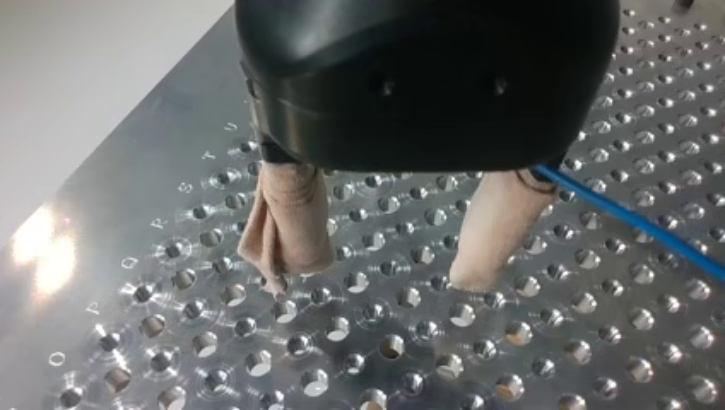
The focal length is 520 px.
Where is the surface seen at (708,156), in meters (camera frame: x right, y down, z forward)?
(0.155, -0.030, 0.238)

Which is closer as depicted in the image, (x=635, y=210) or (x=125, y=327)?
(x=125, y=327)

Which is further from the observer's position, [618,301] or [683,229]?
[683,229]

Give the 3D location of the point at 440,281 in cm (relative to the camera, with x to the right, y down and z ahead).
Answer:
(2.7, 2.2, 19.4)

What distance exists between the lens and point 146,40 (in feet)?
0.935

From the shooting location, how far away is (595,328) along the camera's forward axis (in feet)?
0.601

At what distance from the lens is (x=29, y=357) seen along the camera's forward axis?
17.1 centimetres

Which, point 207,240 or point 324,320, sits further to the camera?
point 207,240

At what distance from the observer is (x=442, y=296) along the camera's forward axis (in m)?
0.190

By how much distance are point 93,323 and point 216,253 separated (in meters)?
0.047

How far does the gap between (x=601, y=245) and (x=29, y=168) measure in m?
0.241

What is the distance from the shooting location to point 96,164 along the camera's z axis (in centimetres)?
22.6

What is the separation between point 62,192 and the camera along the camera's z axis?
0.216 meters

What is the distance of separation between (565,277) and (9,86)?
0.275 meters

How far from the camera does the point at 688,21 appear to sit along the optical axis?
1.008 feet

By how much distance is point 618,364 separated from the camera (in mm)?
175

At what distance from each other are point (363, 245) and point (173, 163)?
0.307ft

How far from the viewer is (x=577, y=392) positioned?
0.555 feet

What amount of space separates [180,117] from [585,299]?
0.194m

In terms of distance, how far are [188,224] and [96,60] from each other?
0.423 feet

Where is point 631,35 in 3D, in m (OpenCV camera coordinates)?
(0.150, -0.106, 0.297)

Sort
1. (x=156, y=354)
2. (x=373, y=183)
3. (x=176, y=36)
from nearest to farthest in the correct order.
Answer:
(x=156, y=354) → (x=373, y=183) → (x=176, y=36)

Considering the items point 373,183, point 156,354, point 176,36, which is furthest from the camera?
point 176,36
